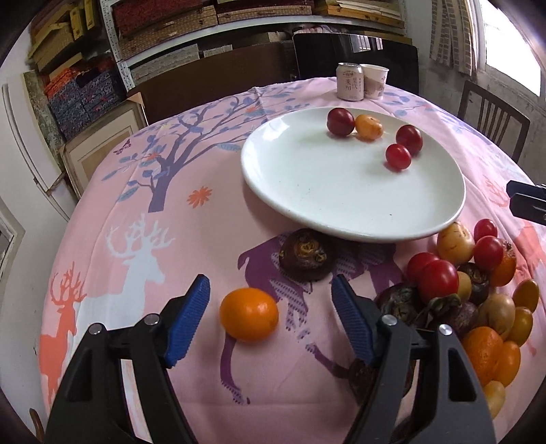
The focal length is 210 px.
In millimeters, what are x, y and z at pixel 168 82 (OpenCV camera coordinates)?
(-544, -760, 832)

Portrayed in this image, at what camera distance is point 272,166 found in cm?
23.0

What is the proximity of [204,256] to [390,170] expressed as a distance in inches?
8.74

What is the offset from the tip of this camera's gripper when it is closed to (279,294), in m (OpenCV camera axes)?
(0.007, 0.017, 0.019)

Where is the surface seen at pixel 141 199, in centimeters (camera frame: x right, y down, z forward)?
(-18.1, -3.6, 25.6)

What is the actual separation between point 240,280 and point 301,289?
0.05m

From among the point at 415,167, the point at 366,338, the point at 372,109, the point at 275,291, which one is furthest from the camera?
the point at 372,109

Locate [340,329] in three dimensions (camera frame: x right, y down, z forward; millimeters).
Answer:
(48, 71, 125)

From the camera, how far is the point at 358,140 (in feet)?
0.85

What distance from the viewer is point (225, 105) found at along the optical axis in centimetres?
45.4

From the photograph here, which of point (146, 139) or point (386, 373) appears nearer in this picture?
point (386, 373)

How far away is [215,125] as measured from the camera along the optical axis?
1.275 ft

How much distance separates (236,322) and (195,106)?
1.17m

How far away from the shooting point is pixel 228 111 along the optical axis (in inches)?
16.92

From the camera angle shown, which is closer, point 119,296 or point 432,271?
point 432,271

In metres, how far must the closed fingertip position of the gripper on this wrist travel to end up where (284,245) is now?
0.04

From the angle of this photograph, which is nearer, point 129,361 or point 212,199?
point 129,361

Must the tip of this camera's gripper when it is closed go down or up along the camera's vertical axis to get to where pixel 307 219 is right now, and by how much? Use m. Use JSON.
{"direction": "up", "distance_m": 0.039}

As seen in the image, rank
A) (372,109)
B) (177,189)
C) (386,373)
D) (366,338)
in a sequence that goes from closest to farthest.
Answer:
(386,373)
(366,338)
(177,189)
(372,109)

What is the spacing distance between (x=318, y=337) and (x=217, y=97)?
118.6cm

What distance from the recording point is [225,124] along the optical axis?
380 millimetres

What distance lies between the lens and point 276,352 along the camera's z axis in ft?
0.40

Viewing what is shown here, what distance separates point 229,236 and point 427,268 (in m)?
0.17

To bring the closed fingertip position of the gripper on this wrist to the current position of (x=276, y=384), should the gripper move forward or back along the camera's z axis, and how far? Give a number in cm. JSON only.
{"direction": "back", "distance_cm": 2.3}

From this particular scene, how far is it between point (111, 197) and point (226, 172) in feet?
0.70

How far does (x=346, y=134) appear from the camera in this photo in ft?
0.85

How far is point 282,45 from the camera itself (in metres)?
0.84
